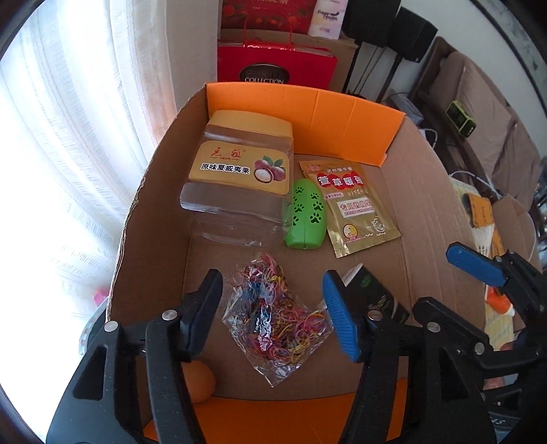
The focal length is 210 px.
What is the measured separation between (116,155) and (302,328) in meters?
0.278

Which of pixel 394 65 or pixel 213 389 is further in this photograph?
pixel 394 65

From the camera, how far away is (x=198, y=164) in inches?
6.13

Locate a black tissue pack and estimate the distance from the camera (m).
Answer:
(372, 290), 0.160 m

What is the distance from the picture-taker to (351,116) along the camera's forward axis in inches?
8.14

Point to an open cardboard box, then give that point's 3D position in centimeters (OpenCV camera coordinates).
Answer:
(427, 205), at (16.7, -1.6, 18.1)

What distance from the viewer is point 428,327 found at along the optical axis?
0.198 ft

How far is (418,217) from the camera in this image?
19.3 cm

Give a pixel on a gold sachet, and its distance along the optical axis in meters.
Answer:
[355,208], 0.223 meters

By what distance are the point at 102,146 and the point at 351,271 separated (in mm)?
295

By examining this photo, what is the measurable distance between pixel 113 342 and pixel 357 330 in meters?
0.092

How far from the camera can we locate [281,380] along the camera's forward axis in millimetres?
141

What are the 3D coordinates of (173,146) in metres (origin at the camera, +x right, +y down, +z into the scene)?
(-0.077, -0.057, 0.145)

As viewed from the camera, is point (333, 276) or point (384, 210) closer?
point (333, 276)

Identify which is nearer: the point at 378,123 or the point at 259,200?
the point at 259,200

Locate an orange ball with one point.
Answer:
(200,383)

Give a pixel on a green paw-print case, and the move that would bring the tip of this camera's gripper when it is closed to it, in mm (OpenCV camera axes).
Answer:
(306, 213), offset (31, -40, 59)

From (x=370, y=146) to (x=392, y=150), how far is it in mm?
33

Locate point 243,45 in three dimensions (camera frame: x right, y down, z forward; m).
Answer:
(-0.062, -0.379, 0.339)

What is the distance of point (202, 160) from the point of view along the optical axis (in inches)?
6.23

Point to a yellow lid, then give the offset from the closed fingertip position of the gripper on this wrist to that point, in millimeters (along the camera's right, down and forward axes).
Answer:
[251,122], offset (-20, -129, 59)

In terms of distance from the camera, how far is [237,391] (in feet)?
0.434

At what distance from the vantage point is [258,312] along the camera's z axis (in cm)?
15.3
